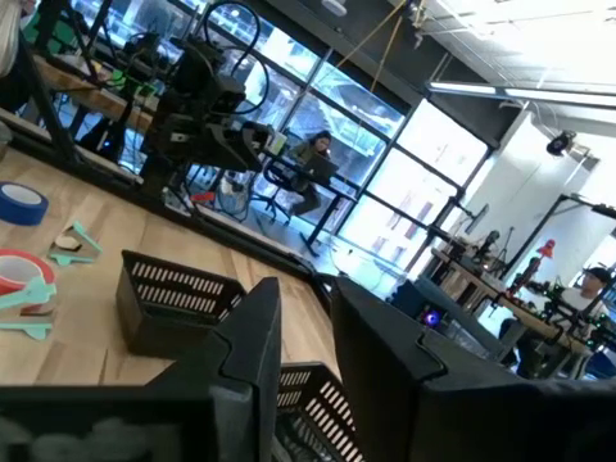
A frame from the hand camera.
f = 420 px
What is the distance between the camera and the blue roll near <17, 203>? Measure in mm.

441

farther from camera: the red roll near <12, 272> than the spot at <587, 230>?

no

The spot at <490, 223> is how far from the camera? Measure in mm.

4190

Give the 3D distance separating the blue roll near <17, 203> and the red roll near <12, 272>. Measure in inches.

5.4

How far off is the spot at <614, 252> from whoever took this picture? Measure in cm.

351.1

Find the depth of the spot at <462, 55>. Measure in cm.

405.3

